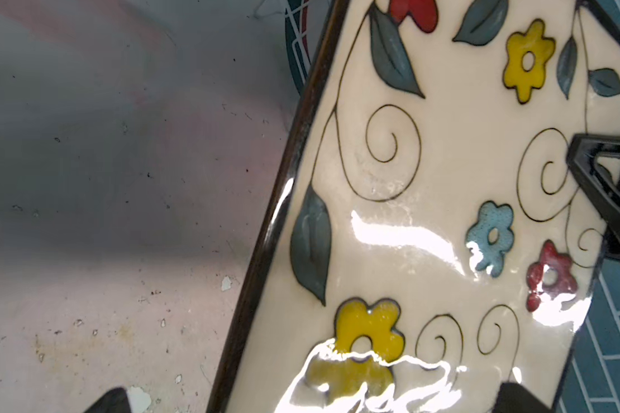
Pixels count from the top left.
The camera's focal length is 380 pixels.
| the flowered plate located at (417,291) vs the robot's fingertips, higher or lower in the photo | higher |
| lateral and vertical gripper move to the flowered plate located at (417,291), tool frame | right by 0.042 m / down by 0.021 m |
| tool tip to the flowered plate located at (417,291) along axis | 0.055 m |
